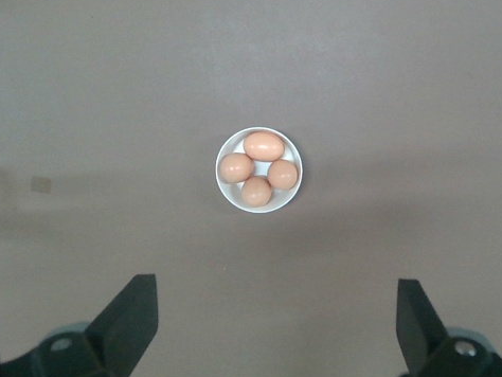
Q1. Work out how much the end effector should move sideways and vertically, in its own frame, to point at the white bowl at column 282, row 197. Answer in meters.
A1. left by 0.021 m and down by 0.071 m

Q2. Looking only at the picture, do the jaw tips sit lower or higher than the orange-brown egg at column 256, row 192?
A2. lower

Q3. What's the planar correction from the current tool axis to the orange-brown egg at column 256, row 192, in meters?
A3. left by 0.055 m and down by 0.060 m

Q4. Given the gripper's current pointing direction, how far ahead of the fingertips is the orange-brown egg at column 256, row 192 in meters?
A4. around 0.394 m

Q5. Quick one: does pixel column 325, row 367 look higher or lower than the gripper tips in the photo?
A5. lower

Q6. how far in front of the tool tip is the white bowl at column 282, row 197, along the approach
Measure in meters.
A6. around 0.408 m

